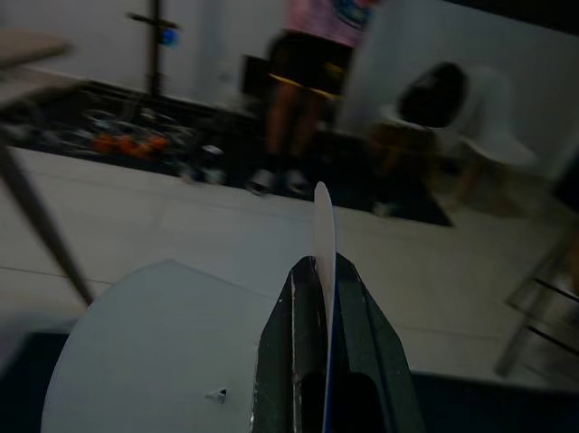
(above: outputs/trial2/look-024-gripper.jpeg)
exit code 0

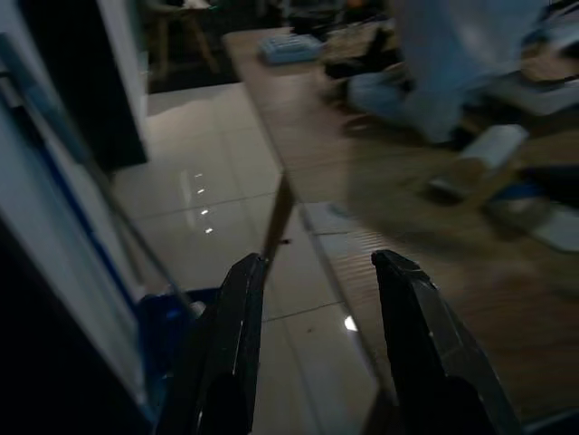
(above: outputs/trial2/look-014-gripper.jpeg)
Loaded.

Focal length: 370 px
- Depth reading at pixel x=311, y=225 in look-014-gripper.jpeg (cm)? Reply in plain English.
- Roughly 26.8 centimetres from the viewpoint.
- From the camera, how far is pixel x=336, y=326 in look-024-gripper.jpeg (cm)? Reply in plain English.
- 7.3 centimetres from the camera.
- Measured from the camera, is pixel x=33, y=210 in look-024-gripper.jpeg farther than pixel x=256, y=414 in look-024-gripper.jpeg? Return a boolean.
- true
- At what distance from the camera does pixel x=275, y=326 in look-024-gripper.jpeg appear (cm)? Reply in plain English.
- Around 7.7 centimetres.
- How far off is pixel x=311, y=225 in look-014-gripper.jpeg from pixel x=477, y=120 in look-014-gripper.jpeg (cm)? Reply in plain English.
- It comes to 24.6 centimetres.
